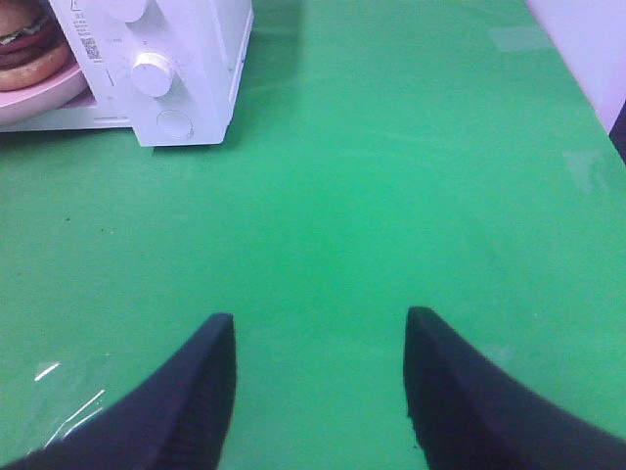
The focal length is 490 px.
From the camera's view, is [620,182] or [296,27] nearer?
[620,182]

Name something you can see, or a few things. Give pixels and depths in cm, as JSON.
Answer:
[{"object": "green cloth", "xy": [391, 196], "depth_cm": 49.8}]

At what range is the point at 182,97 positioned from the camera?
1.566 feet

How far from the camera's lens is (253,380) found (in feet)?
1.249

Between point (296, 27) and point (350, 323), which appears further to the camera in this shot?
point (296, 27)

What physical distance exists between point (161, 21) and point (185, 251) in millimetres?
204

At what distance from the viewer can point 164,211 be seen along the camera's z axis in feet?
1.632

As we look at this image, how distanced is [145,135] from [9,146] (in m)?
0.189

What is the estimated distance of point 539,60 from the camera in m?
0.643

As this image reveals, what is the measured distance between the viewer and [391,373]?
1.241 ft

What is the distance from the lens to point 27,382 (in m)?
0.390

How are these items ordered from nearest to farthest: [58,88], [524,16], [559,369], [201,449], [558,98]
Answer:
[201,449] → [559,369] → [58,88] → [558,98] → [524,16]

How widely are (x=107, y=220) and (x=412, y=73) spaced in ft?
1.347

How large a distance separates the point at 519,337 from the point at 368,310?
0.121 m

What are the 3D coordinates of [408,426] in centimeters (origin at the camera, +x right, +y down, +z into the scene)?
(6.8, 14.9, 35.3)

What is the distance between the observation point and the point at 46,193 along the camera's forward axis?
0.522 metres

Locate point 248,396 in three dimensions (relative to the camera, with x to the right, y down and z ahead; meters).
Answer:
(-0.049, 0.135, 0.373)

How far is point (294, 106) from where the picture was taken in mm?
603
